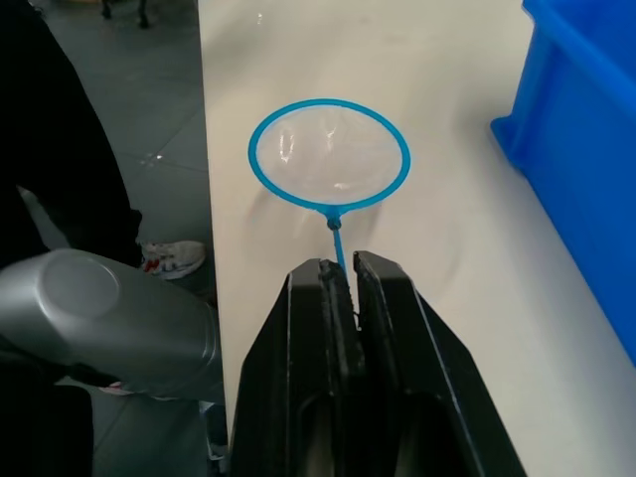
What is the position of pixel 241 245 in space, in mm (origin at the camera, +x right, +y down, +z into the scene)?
(-47, 6, 238)

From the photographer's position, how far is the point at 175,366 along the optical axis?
39.2 cm

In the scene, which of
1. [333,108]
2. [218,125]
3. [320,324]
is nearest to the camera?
[320,324]

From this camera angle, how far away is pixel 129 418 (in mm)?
837

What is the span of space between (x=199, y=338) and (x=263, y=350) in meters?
0.374

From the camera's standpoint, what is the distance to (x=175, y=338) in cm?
38.5

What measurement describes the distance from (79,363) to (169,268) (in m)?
0.669

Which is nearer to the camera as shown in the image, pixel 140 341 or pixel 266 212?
pixel 266 212

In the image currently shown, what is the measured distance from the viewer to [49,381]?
0.318 meters

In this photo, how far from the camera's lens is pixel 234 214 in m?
0.254

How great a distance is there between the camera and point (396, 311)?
0.220 feet

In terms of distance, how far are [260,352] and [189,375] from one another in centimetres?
39.0

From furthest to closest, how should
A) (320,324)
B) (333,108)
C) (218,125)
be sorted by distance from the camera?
(218,125)
(333,108)
(320,324)

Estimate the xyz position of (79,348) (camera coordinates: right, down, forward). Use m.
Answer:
(-0.196, 0.093, 0.317)

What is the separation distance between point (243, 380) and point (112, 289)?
0.328 metres

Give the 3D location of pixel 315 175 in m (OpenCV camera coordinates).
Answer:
(-0.001, -0.028, 0.179)

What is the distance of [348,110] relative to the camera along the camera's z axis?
0.593 ft

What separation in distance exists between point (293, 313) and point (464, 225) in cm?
19.2

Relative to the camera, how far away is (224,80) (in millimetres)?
355

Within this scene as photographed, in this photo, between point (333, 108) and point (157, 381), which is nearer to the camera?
point (333, 108)

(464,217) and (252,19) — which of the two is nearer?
(464,217)

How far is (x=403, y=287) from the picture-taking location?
0.240 feet
